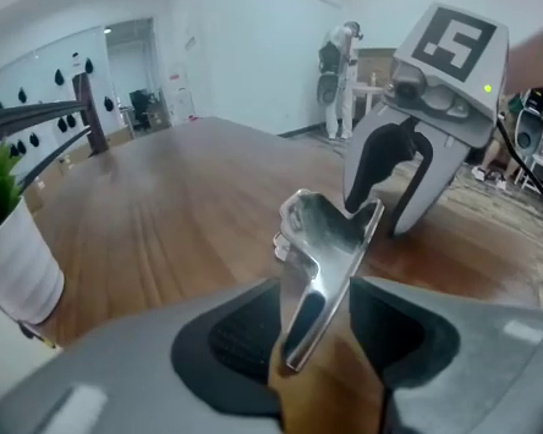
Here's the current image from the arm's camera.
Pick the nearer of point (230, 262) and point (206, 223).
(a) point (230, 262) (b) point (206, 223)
a
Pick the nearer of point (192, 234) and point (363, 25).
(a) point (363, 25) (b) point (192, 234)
b
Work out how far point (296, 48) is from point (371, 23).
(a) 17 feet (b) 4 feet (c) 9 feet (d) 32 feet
b
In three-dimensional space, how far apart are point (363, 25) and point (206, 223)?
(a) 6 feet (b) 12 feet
b
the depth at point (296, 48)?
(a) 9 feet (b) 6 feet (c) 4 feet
b
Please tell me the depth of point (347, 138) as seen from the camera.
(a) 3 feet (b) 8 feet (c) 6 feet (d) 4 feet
b
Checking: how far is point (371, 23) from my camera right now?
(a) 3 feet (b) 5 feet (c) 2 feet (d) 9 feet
b
